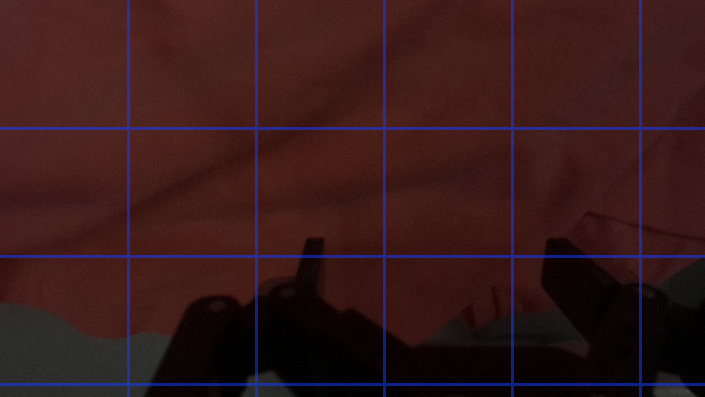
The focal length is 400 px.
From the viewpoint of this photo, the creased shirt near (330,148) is 16.0 centimeters away.
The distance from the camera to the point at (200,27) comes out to 14.0 centimeters.
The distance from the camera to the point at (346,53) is 13.6 centimeters.
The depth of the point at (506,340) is 22.7 centimeters.
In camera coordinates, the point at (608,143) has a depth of 16.8 centimeters.
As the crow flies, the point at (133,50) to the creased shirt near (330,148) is 7.7 centimeters.
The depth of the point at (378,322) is 20.5 centimeters.
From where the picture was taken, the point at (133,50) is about 14.0 centimeters away.
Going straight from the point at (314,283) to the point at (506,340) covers 15.0 centimeters.
